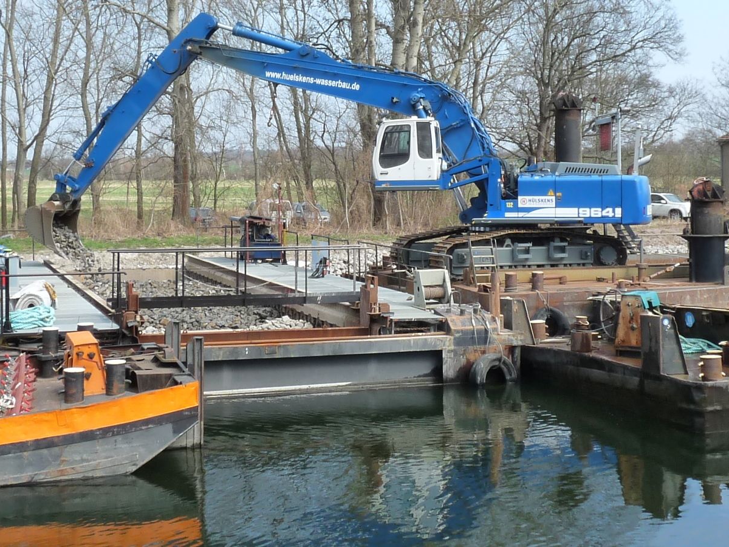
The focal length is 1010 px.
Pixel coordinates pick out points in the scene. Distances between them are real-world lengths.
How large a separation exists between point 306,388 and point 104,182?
1136 inches

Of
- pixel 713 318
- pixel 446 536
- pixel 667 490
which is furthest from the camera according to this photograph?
pixel 713 318

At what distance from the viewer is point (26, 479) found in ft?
31.7

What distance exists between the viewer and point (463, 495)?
10544 mm

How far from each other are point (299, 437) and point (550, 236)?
10.1 m

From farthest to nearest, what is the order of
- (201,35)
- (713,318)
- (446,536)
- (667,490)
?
(201,35)
(713,318)
(667,490)
(446,536)

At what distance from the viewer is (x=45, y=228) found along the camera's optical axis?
18.4 meters

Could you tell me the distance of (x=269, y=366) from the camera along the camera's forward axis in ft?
48.2

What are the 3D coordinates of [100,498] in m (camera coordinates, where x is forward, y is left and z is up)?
(9.79, 2.59, -2.21)

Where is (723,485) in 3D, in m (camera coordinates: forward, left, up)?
(11.22, -3.91, -2.31)

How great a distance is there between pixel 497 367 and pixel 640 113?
103ft

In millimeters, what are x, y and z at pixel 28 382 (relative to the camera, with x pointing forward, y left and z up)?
(10432, 3531, -1146)

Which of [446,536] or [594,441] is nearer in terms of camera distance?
[446,536]

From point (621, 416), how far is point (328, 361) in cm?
422

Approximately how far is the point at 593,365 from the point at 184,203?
75.6ft

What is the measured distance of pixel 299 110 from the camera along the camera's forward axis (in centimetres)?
4167

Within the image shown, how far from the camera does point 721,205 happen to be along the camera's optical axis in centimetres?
1931

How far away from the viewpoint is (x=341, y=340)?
14885mm

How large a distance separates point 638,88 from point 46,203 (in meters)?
32.1

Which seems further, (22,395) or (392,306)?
(392,306)

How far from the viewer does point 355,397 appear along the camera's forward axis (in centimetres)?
1499

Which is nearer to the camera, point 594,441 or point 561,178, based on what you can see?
point 594,441

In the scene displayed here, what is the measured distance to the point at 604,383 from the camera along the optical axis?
14493 millimetres
